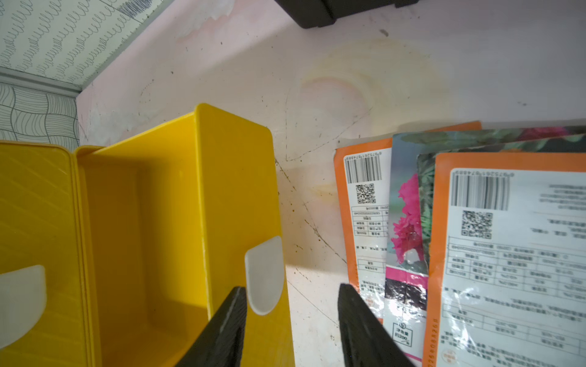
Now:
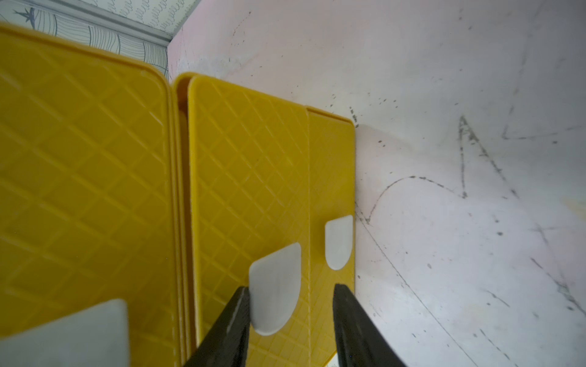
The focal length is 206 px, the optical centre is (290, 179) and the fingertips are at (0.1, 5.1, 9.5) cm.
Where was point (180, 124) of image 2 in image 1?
[79, 173]
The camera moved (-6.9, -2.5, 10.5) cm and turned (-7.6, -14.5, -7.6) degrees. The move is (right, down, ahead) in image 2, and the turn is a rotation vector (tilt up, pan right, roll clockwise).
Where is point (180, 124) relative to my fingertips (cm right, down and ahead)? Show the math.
Same point in image 1: (79, 173)
Lens distortion: small
With the camera's turn undone = (79, 173) rotated by (7.6, 14.5, 7.6) degrees = (166, 129)
Shift in x = 166 - 180 = -14 px
Pixels from centre = 166 - 290 = -124 px
Depth = (focal length * move right - pixels from centre * move ahead) / shift = (206 * (-6.9) - (-124) * 10.5) / (-14) = (-1421.4 - (-1302)) / (-14) = -119.4 / (-14) = 8.5 cm
Right of the camera ≈ -4.6 cm
Down from the camera ≈ -2.1 cm
Offset = (right, down, depth) - fingertips = (-4.6, -2.1, 8.5) - (0.1, 5.1, 9.5) = (-4.7, -7.2, -1.0) cm
Between the fingers? no
